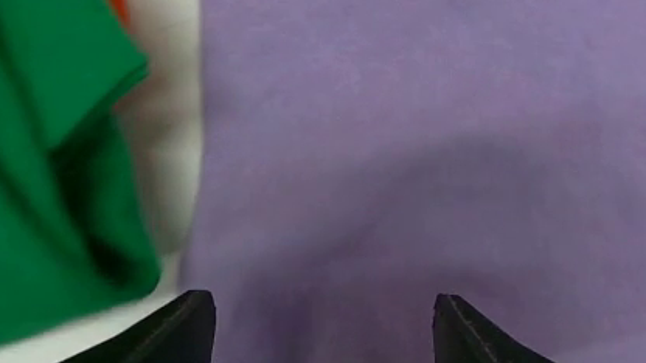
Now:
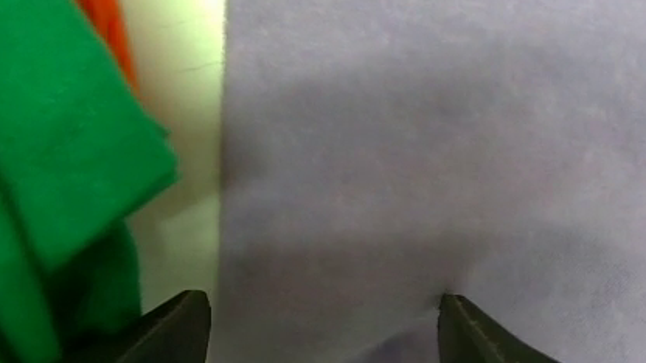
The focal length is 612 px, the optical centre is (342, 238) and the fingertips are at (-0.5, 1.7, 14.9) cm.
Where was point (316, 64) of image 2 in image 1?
[271, 23]
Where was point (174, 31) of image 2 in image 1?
out of view
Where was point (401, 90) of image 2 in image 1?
[342, 39]
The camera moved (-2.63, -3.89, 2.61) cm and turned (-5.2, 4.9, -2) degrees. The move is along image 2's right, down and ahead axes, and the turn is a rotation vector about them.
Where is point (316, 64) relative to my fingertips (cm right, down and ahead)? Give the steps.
Same point in image 1: (271, 23)
Lens distortion: small
With the camera's turn undone = (271, 23) rotated by (5.2, -4.9, 2) degrees = (223, -49)
Disparity in y = -49 − 64 = -113 px
Pixels from centre = -49 − 238 = -287 px
Depth = (focal length × move down − pixels from centre × move ahead) / disparity = (612 × (-3.89) − (-287) × 2.61) / (-113) = (-2380.68 − (-749.07)) / (-113) = -1631.61 / (-113) = 14.4 cm
Right of the camera = (x − centre x) × depth / focal length = (316 − 342) × 14.4 / 612 = -0.6 cm
Down from the camera = (y − centre y) × depth / focal length = (64 − 238) × 14.4 / 612 = -4.1 cm
Offset = (right, down, depth) − fingertips = (-0.6, -4.1, 14.4) − (-0.5, 1.7, 14.9) = (-0.1, -5.8, -0.5) cm
Is that point where the fingertips would close? no
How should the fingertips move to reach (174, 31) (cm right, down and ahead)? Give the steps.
Same point in image 1: out of view, so can't triangulate
Estimated depth ≈ 13.9 cm
Right of the camera = (x − centre x) × depth / focal length = (174 − 342) × 13.9 / 612 = -3.8 cm
Down from the camera = (y − centre y) × depth / focal length = (31 − 238) × 13.9 / 612 = -4.7 cm
Offset = (right, down, depth) − fingertips = (-3.8, -4.7, 13.9) − (-0.5, 1.7, 14.9) = (-3.3, -6.4, -1.0) cm
Is that point where the fingertips would close? no
